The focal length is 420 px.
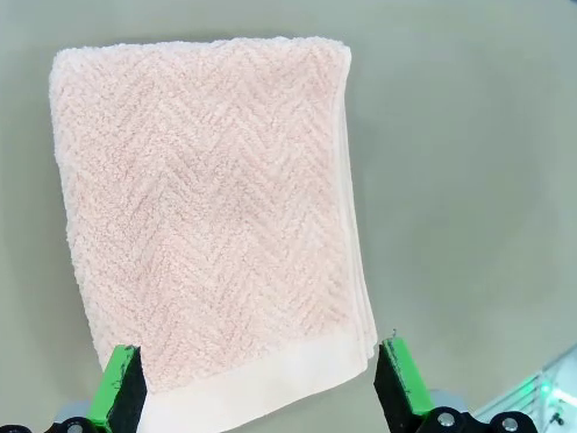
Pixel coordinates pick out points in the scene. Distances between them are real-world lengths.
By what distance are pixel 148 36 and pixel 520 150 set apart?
0.442 metres

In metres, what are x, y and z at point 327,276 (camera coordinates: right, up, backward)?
(0.027, -0.041, -0.290)

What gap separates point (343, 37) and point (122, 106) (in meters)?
0.218

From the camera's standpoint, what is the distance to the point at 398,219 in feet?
1.261

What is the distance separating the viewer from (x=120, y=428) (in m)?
0.102

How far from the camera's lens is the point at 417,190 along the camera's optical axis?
39.4 centimetres

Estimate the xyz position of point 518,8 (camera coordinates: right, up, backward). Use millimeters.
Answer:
(328, 295, -488)

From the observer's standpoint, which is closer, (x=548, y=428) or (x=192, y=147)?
(x=192, y=147)

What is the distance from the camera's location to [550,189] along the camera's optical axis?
512mm

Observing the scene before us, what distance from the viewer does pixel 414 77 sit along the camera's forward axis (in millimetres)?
393

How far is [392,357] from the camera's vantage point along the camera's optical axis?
0.122m

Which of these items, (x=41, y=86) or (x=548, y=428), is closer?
(x=41, y=86)

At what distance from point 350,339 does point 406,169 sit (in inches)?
6.85

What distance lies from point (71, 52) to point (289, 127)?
0.476 ft

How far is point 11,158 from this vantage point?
24.3cm

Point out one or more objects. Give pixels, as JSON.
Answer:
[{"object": "smooth plain band", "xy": [263, 391]}]

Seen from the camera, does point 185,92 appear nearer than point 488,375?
Yes

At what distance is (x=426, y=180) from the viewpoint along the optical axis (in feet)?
1.311
